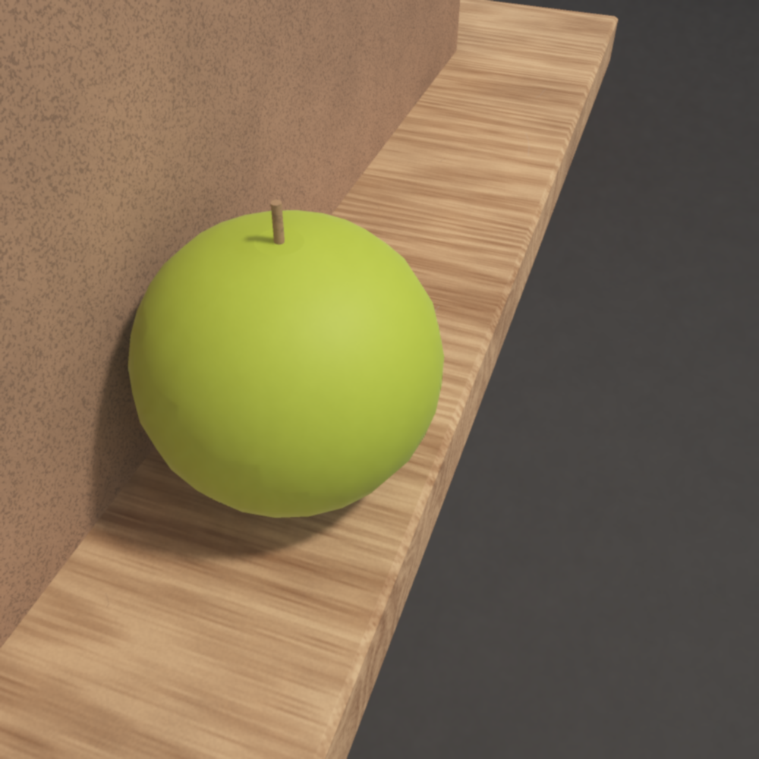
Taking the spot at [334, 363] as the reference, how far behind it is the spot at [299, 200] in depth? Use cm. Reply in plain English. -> Roughly 12.6cm farther from the camera.
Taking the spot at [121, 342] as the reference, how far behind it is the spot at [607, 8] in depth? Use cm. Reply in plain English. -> Roughly 239.3cm farther from the camera.
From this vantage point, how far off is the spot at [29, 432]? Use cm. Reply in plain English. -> Looks like 18.6cm.
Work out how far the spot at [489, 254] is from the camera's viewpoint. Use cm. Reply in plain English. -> Approximately 31.9cm.
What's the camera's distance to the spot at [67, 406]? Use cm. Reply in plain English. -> Depth: 19.7cm.
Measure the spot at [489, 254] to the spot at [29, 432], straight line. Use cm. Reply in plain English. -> ~19.0cm
